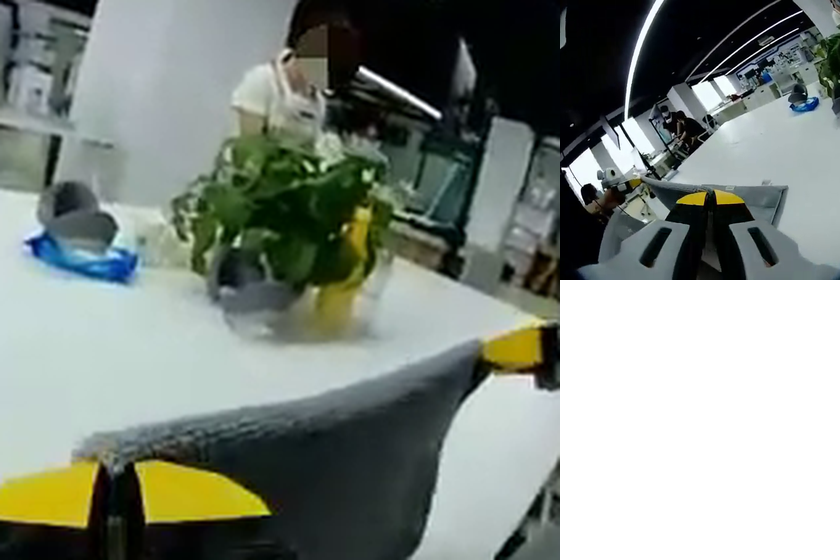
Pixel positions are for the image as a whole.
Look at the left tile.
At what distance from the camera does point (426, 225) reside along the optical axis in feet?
6.891

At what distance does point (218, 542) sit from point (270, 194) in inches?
31.84

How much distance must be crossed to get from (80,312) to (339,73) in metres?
1.493

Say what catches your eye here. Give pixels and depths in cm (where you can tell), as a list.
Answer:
- potted plant [294, 239]: 85.7 cm
- grey towel [302, 457]

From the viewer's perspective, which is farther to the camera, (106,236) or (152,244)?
(152,244)

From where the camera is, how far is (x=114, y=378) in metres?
0.552

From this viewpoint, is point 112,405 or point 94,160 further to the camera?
point 94,160

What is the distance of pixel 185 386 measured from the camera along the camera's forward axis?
0.593 metres

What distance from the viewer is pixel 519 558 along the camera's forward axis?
0.412m

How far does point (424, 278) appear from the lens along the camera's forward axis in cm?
172.9

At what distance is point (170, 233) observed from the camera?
0.961 metres

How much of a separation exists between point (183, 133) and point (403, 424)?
3.410 m

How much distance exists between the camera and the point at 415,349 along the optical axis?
3.253 ft

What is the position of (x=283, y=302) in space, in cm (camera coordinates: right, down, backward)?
(0.6, 3.3, -82.2)

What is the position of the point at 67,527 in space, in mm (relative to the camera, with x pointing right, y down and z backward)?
(-32, 41, -80)

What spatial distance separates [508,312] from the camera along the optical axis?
164.5 centimetres

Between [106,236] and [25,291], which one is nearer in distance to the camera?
[25,291]

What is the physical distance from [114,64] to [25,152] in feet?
3.099
